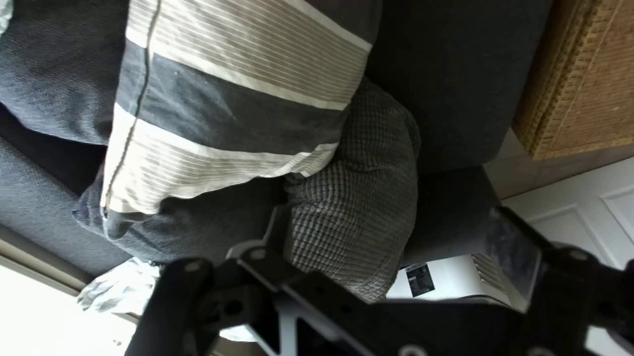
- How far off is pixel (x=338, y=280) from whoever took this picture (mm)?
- 716 mm
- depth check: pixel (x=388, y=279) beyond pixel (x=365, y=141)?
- yes
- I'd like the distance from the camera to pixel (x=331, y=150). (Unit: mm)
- 613 mm
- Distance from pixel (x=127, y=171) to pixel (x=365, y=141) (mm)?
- 465 mm
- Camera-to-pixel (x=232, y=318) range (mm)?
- 114 mm
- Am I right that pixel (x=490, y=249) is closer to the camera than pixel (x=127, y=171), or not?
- yes
